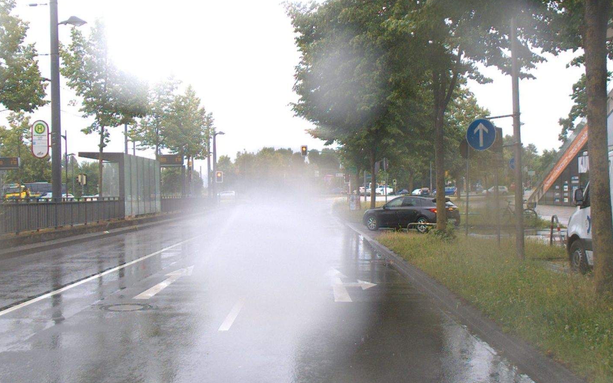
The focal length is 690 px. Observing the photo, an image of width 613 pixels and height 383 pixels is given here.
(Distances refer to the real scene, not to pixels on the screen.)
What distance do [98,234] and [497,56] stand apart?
15065mm

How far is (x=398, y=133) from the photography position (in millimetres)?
34849

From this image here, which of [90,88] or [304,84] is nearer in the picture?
[90,88]

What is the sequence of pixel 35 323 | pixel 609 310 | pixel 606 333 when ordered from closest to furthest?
1. pixel 606 333
2. pixel 609 310
3. pixel 35 323

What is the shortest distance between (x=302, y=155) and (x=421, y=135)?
28538 millimetres

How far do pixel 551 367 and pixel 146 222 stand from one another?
1095 inches

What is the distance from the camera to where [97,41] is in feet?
92.1

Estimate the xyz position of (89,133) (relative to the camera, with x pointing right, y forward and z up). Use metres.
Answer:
(-8.92, 28.71, 2.29)

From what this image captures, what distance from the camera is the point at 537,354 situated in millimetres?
6594

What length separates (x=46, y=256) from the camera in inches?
712

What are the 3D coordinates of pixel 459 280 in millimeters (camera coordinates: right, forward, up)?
(2433, 11006, -1353)

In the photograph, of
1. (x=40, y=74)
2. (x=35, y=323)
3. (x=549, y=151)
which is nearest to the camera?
(x=549, y=151)

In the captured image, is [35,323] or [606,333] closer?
[606,333]

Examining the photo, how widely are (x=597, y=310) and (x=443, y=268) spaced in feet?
19.0

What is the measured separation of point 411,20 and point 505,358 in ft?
16.7

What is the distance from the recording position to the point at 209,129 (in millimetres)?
47970

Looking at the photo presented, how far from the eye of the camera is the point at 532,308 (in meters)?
7.84

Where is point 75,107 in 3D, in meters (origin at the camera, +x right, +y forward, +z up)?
(-9.40, 28.43, 3.26)

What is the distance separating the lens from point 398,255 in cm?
1674

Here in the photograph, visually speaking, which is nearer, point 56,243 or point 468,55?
point 468,55

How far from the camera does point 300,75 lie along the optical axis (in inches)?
1425

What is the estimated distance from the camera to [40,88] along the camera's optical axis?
18.5 meters

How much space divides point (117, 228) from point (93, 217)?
2.45 metres
